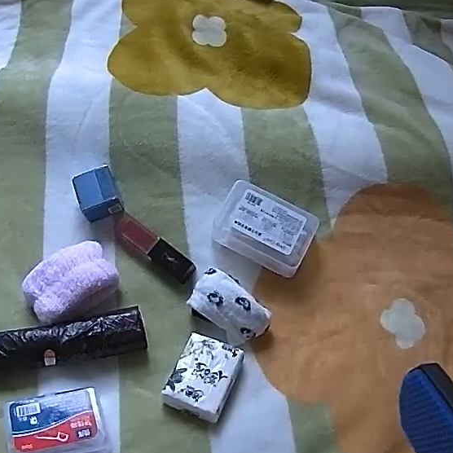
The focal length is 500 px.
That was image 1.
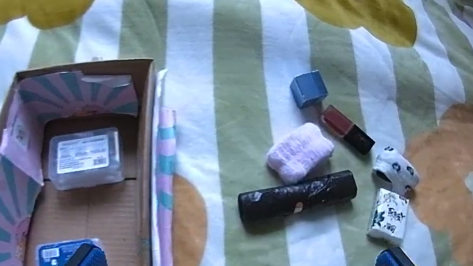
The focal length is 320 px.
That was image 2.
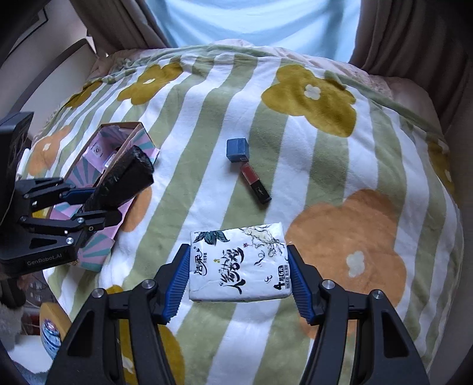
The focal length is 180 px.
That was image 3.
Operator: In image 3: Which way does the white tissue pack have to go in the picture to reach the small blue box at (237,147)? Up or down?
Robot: up
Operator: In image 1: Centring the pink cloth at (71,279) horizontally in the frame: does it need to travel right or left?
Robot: right
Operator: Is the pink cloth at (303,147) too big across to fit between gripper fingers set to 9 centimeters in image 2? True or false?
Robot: false
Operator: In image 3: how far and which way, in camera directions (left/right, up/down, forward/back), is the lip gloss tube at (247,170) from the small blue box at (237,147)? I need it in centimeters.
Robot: right: 1.9 centimeters, down: 4.3 centimeters, forward: 0.4 centimeters
